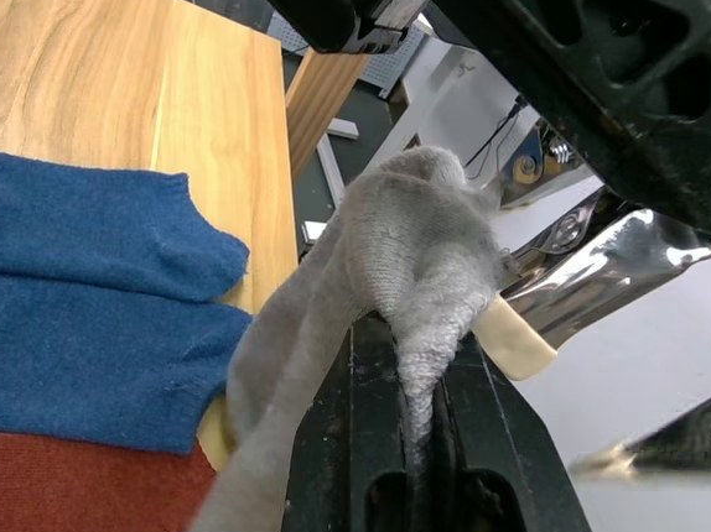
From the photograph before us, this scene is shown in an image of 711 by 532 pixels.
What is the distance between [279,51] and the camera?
1.610 ft

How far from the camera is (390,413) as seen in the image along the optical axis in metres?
0.063

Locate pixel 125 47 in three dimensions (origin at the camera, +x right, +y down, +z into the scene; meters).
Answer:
(-0.181, -0.172, 0.380)

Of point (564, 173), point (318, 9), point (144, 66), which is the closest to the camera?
point (318, 9)

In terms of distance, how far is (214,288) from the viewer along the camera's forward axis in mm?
283

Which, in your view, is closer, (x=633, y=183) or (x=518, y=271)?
(x=633, y=183)

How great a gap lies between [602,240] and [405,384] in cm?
5.2

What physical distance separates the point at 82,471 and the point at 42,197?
15.0 cm

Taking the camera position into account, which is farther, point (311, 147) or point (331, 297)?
point (311, 147)

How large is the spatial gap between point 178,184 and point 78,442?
0.168 m

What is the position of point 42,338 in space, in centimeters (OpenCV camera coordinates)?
(-14.5, 3.4, 22.3)

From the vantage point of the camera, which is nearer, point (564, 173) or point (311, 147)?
point (564, 173)

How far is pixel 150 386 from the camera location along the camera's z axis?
0.232 m

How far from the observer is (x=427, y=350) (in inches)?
2.79

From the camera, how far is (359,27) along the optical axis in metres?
0.094

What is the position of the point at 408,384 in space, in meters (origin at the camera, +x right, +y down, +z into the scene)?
(0.008, 0.017, 0.069)

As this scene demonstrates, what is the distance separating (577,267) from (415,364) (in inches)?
1.79

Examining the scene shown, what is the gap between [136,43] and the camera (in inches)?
15.33

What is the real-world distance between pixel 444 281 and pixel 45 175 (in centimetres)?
27.8

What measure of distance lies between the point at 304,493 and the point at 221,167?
1.076 ft

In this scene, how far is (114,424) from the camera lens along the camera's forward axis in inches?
8.43

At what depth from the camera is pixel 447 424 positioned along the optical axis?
6.4 centimetres

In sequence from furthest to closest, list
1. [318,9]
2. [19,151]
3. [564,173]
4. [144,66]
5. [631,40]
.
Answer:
1. [144,66]
2. [19,151]
3. [564,173]
4. [318,9]
5. [631,40]
